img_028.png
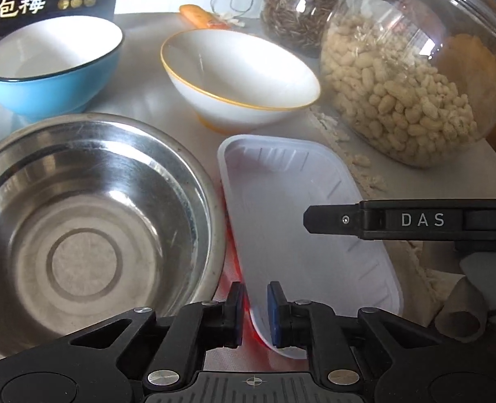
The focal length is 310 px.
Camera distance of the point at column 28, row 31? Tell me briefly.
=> Close to 0.219 m.
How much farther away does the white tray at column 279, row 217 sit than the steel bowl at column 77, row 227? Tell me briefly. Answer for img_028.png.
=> It's 0.058 m deeper.
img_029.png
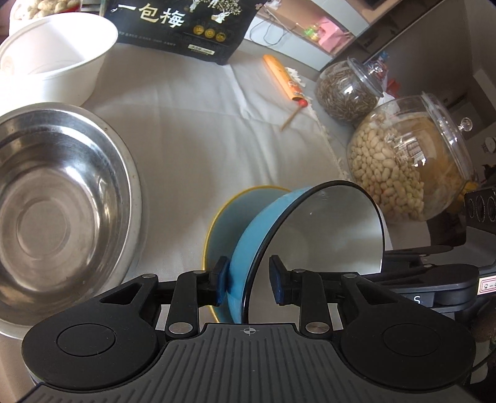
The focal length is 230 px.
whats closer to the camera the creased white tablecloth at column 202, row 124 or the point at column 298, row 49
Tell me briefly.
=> the creased white tablecloth at column 202, row 124
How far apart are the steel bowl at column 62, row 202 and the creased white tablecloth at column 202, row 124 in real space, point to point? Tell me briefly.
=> My estimate is 0.196 m.
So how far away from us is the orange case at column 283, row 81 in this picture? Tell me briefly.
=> Looks like 0.450 m.
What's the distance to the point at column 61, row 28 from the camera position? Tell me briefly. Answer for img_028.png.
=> The point at column 61, row 28 sits about 0.243 m away.
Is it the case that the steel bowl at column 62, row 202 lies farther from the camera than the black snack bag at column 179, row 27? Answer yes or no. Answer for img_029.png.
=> no
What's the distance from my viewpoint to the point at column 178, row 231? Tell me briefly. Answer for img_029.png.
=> Somewhere near 0.214 m.
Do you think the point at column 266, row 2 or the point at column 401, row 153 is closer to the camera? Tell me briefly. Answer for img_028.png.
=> That would be the point at column 401, row 153.
